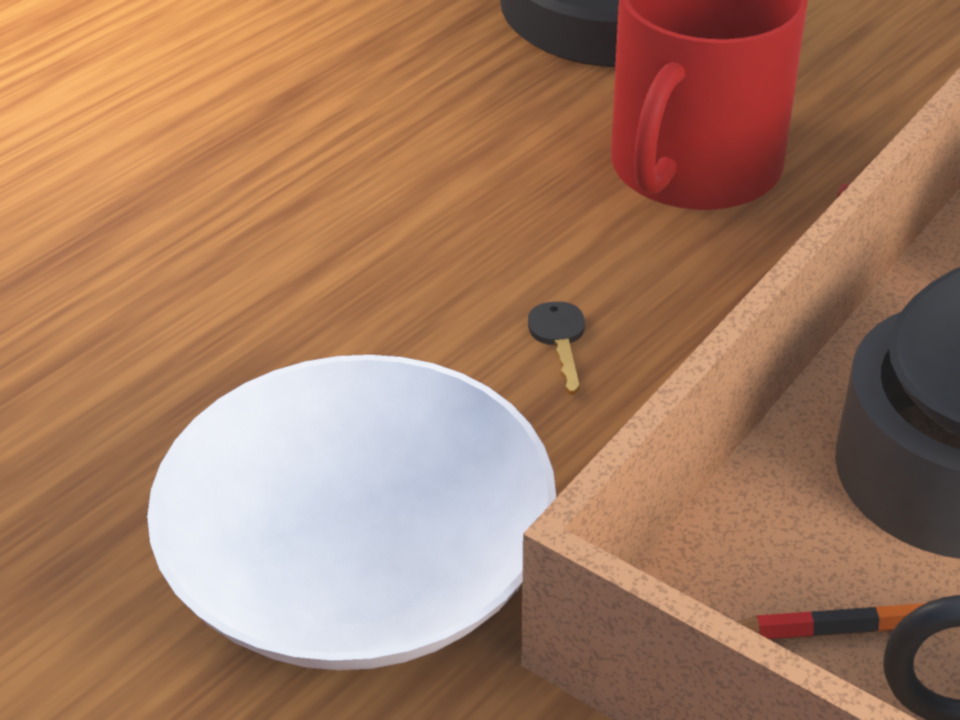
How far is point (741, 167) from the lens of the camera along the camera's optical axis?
0.779 meters

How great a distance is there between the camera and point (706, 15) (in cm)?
81.6

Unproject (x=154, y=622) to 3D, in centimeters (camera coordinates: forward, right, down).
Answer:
(61.2, -12.4, 10.0)

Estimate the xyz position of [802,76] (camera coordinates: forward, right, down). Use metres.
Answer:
(0.879, 0.177, -0.156)

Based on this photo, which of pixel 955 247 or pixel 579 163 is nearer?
pixel 955 247

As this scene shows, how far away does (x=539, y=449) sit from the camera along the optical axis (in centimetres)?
61.6

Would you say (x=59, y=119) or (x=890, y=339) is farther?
(x=59, y=119)

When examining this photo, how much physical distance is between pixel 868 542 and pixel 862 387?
2.43 inches

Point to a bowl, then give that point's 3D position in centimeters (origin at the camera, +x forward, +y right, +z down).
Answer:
[349,510], at (64.6, -5.3, 6.1)

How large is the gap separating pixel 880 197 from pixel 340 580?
0.285 meters

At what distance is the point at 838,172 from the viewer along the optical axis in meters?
0.815

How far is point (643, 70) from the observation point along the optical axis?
757 millimetres

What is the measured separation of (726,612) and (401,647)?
0.134 metres

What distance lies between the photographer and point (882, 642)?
1.958 feet

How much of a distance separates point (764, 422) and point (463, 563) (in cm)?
14.9

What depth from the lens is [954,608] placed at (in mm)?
508

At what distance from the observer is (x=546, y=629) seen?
569mm

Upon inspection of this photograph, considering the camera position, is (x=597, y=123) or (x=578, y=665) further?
(x=597, y=123)
